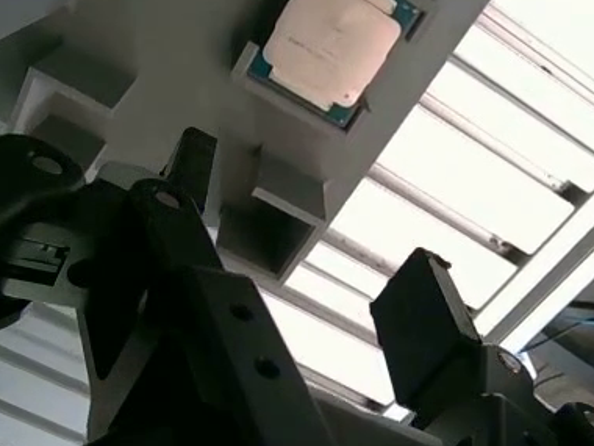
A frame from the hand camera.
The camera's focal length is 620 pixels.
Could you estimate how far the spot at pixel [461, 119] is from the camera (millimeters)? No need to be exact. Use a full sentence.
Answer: The distance from the camera to the spot at pixel [461, 119] is 279 millimeters.
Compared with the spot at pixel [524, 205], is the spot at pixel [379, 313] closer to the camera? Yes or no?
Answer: yes
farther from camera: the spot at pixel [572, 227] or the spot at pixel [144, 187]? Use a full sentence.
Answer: Comparing how far the spot at pixel [572, 227] and the spot at pixel [144, 187] are from the camera, the farther is the spot at pixel [572, 227].
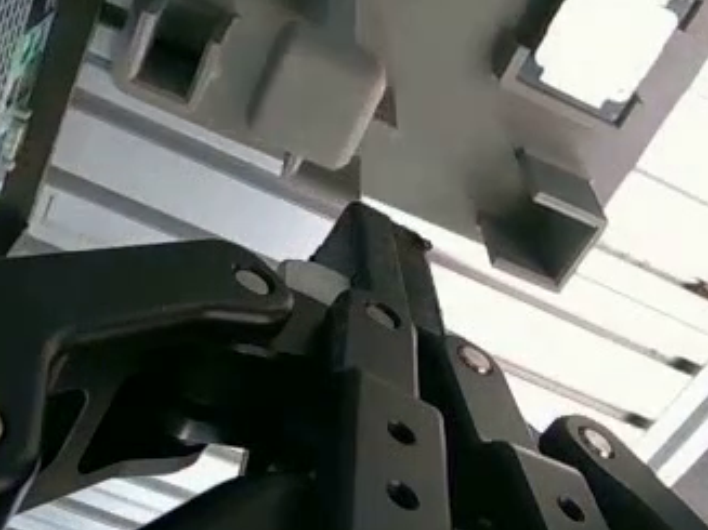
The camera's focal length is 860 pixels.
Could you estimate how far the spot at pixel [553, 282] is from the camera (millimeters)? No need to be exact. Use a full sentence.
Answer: The distance from the camera to the spot at pixel [553, 282] is 357 millimeters.
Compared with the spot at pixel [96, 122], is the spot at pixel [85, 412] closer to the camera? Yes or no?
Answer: yes
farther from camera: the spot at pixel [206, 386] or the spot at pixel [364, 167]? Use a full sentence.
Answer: Comparing how far the spot at pixel [206, 386] and the spot at pixel [364, 167] are from the camera, the farther is the spot at pixel [364, 167].
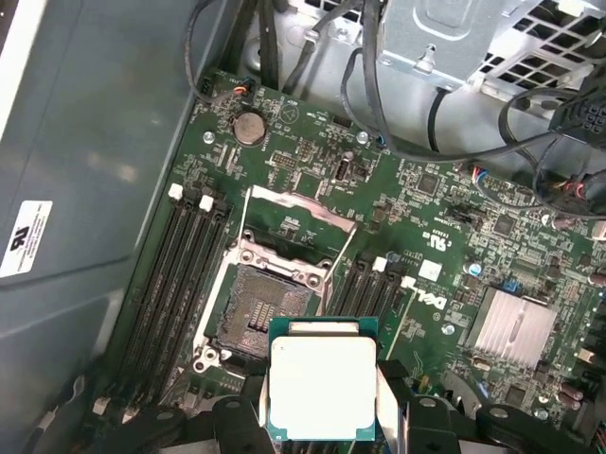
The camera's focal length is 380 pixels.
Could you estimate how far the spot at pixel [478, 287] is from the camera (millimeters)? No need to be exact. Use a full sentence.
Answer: The distance from the camera to the spot at pixel [478, 287] is 253 millimeters.
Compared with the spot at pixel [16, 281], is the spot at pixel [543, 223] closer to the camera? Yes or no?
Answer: no
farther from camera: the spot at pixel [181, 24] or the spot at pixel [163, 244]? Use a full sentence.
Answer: Comparing how far the spot at pixel [181, 24] and the spot at pixel [163, 244] are from the camera, the farther is the spot at pixel [163, 244].
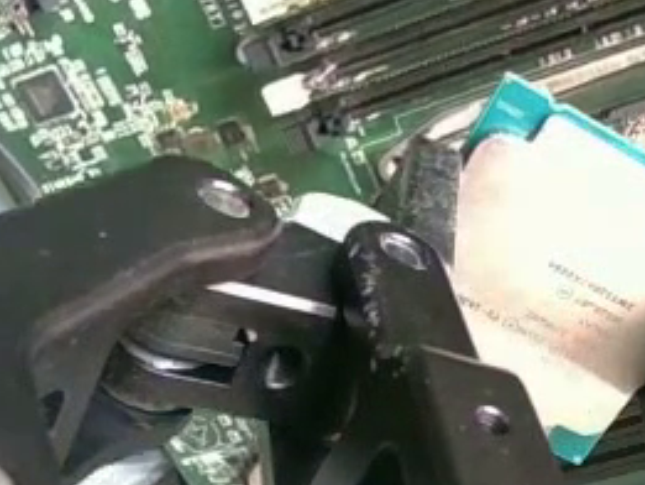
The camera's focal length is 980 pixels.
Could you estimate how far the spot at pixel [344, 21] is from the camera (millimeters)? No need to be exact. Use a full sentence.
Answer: The distance from the camera to the spot at pixel [344, 21] is 233 millimeters.
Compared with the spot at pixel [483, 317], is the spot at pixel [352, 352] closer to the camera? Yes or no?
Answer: yes
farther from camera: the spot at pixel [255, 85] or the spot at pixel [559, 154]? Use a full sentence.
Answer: Comparing how far the spot at pixel [255, 85] and the spot at pixel [559, 154] are from the camera, the farther is the spot at pixel [255, 85].
